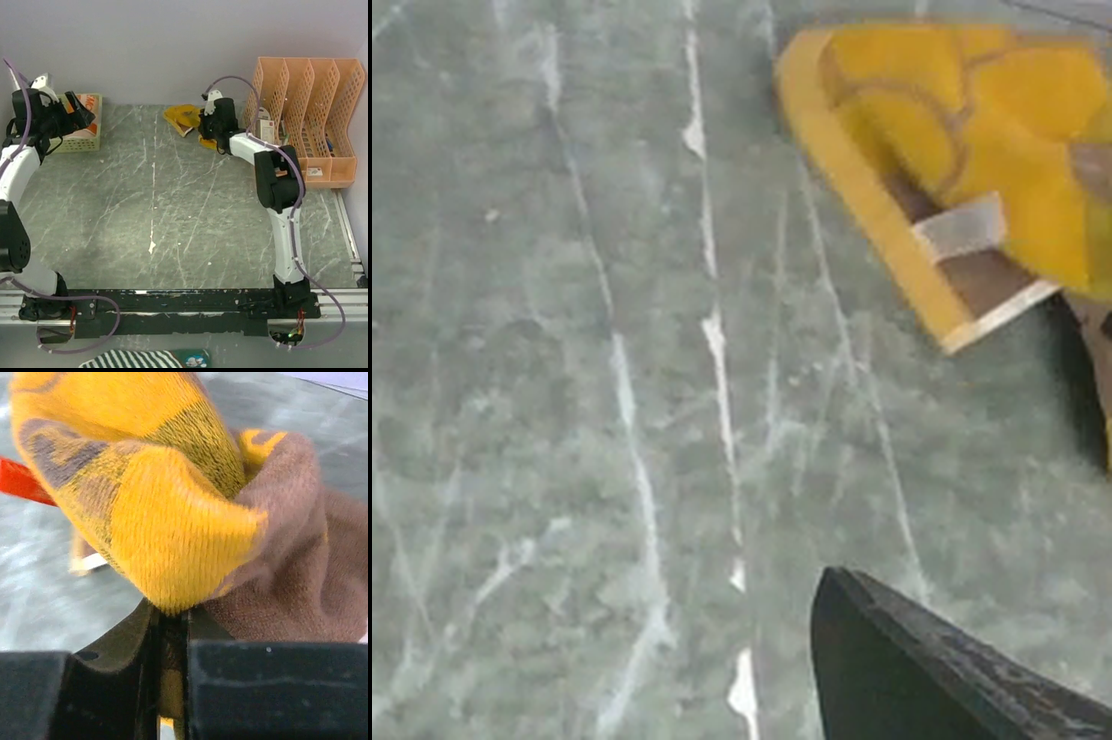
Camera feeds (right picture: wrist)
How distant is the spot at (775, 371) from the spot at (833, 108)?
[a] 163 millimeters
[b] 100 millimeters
b

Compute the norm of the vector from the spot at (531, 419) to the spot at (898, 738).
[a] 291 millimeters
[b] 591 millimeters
a

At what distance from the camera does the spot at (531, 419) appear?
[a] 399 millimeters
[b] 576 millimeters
a

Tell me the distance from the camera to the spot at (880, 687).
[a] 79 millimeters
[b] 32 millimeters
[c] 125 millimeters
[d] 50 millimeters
c

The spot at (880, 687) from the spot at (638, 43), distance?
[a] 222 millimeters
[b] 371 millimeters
b

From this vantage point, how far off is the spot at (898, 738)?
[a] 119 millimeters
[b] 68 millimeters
a

